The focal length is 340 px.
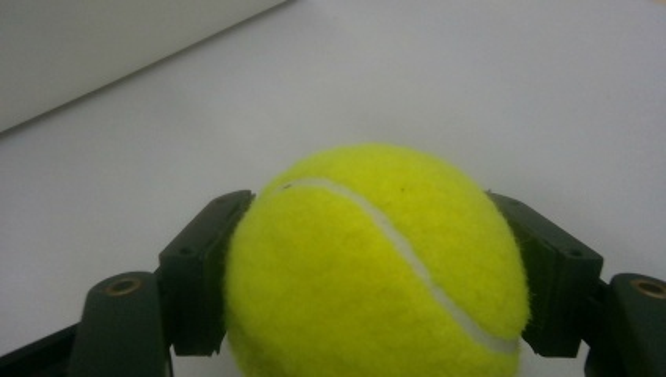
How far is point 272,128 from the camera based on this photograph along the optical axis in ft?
0.53

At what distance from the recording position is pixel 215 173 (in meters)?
0.15

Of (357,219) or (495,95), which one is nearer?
(357,219)

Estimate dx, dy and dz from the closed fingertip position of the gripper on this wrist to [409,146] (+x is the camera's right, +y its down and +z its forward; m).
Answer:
(0.026, -0.025, 0.042)

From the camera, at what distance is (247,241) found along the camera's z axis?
0.06 m

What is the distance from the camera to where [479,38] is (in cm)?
20.2

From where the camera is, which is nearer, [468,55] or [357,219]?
[357,219]

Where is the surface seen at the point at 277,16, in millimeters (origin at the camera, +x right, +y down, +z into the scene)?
(-35, -108, 214)

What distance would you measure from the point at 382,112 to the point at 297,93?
0.04m

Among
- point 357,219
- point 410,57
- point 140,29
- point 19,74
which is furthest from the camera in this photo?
point 410,57

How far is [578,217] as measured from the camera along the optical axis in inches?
5.26

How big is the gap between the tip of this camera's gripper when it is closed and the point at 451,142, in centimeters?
6.9

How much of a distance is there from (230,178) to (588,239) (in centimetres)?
14.3

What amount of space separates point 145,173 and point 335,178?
12.4 cm

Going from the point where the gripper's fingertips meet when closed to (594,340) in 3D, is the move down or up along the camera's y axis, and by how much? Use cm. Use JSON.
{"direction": "down", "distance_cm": 2.1}

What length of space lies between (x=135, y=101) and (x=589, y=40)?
25.7 centimetres

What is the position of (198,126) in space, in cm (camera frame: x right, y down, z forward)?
(-6.3, -2.9, 16.2)

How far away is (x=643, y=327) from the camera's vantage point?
49 mm

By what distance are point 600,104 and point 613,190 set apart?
55mm

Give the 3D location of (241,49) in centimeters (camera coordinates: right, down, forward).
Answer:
(-5.2, -8.0, 19.5)

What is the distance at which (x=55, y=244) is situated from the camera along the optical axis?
0.13m

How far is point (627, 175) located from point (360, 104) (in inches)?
4.75

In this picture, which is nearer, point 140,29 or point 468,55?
point 140,29

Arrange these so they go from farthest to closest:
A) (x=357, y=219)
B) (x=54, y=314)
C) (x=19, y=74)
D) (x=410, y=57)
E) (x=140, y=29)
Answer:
1. (x=410, y=57)
2. (x=140, y=29)
3. (x=19, y=74)
4. (x=54, y=314)
5. (x=357, y=219)

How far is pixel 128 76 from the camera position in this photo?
18.2 centimetres

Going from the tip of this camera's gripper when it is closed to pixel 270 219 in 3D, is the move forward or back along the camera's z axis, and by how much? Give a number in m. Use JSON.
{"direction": "back", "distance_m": 0.058}

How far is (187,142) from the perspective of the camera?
15.6 cm
